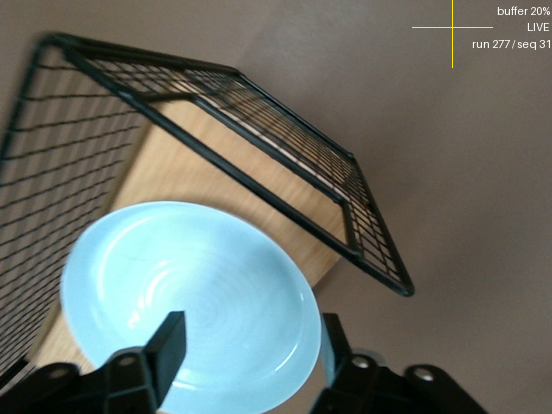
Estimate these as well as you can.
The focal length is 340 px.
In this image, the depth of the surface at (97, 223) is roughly 0.20 m.
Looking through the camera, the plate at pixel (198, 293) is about 0.23 m away.
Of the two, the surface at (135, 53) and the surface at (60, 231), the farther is the surface at (60, 231).
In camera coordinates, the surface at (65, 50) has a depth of 0.11 m.
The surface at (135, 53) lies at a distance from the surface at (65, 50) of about 0.05 m.
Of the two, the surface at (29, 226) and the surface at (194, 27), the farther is the surface at (29, 226).
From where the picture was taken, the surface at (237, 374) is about 0.24 m away.
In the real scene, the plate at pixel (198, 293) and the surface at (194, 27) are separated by 0.26 m, point to point.
